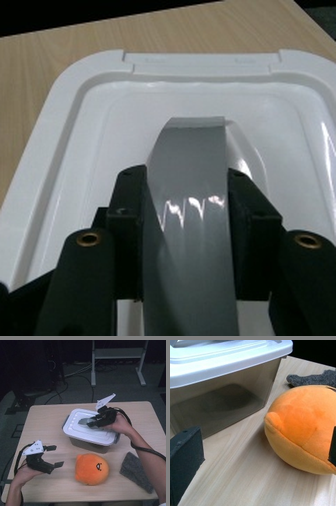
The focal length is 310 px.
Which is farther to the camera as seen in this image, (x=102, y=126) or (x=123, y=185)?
(x=102, y=126)

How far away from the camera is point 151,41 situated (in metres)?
0.414

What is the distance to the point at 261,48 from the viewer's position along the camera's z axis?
41.1 cm

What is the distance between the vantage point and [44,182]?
11.9 centimetres

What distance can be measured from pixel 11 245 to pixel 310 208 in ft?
0.375

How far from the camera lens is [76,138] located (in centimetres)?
15.4

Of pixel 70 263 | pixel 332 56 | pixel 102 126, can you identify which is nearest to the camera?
pixel 70 263

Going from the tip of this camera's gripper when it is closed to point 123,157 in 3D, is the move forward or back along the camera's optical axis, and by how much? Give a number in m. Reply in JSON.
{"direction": "forward", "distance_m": 0.029}

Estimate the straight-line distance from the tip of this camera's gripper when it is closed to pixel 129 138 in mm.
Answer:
50

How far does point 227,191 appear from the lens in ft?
0.281

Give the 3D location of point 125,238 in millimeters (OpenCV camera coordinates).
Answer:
(-10, 17, 72)

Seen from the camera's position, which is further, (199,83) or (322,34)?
(322,34)

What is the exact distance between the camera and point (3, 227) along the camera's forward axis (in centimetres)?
10.0

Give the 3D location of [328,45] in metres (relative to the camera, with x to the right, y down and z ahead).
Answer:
(0.214, -0.165, 0.420)

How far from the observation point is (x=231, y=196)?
0.085m

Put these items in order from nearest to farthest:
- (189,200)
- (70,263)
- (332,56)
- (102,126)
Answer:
1. (70,263)
2. (189,200)
3. (102,126)
4. (332,56)

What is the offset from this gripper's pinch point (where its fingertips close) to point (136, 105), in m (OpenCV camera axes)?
(-0.020, -0.041, 0.054)

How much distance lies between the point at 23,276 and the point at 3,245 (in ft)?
0.039

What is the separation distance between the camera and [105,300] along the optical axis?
5.1 centimetres

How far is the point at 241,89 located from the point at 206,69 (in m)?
0.023

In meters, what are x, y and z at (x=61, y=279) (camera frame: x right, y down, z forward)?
(-0.020, 0.021, 0.056)

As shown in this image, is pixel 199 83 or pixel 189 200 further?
pixel 199 83

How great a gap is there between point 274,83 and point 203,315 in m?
0.144

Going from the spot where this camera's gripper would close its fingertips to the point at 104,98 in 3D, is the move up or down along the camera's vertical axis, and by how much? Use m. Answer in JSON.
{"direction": "up", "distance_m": 0.046}

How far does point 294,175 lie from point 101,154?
9.0 cm

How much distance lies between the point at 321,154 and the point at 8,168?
271mm

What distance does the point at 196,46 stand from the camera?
1.340 feet
